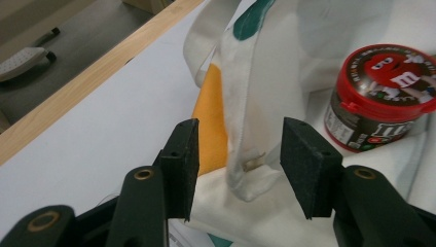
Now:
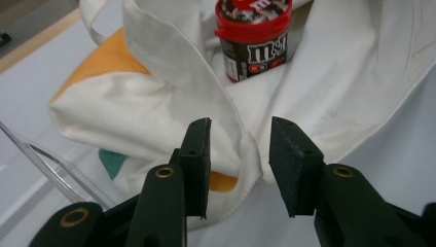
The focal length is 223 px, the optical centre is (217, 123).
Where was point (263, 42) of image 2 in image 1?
[402, 122]
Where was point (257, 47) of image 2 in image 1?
[391, 126]
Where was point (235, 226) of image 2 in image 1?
out of view
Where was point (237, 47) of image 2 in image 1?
[363, 121]
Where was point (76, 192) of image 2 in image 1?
out of view
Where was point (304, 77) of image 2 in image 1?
out of view
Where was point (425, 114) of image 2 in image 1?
out of view
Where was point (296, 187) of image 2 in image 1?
on the gripper
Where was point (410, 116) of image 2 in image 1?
out of view
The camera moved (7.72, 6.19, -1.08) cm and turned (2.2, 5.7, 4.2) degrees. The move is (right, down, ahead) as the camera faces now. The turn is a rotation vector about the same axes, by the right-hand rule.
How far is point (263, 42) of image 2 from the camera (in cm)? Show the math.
Match in image 1: (402, 122)
Lens distortion: small
Without the rotation = (402, 122) rotated by (-2.2, -5.7, -4.2) degrees = (367, 119)
Parallax in x = 367 - 263 = 104 px
Pixels from centre = 367 - 217 = 150 px
Depth = (focal length · move right - pixels from centre · move ahead) / parallax = (223 · 7.72 - 150 · (-1.08)) / 104 = (1721.56 - (-162)) / 104 = 1883.56 / 104 = 18.1 cm
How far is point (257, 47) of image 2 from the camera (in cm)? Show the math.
Match in image 1: (391, 126)
Lens distortion: small
Without the rotation = (391, 126) rotated by (-2.2, -5.7, -4.2) degrees = (358, 123)
Parallax in x = 358 - 257 = 101 px
Pixels from centre = 358 - 217 = 141 px
Depth = (focal length · move right - pixels from centre · move ahead) / parallax = (223 · 7.72 - 141 · (-1.08)) / 101 = (1721.56 - (-152.28)) / 101 = 1873.84 / 101 = 18.6 cm
